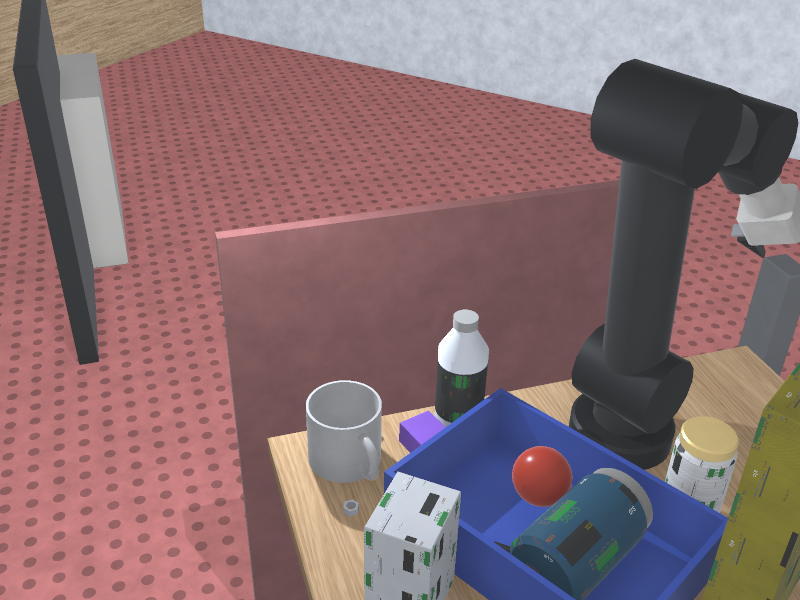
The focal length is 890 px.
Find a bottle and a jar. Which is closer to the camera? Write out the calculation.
Bottle: at (461, 368), depth ≈ 105.2 cm
Jar: at (704, 460), depth ≈ 91.2 cm
Compare the depths: 91.2 < 105.2
Closer to the camera: jar
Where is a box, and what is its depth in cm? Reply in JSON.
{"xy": [411, 541], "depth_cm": 79.5}
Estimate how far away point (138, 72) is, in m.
4.362
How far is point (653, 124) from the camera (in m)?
0.809
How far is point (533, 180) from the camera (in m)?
3.440
